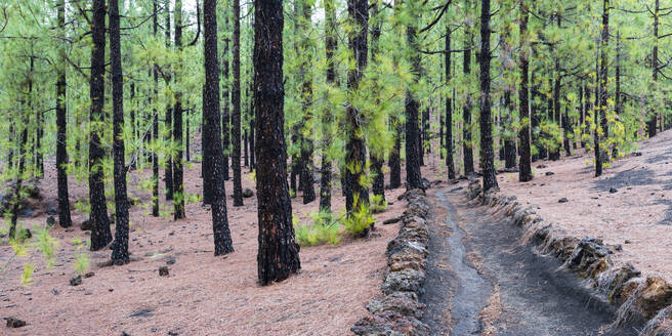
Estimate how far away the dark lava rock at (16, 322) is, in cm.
537.5
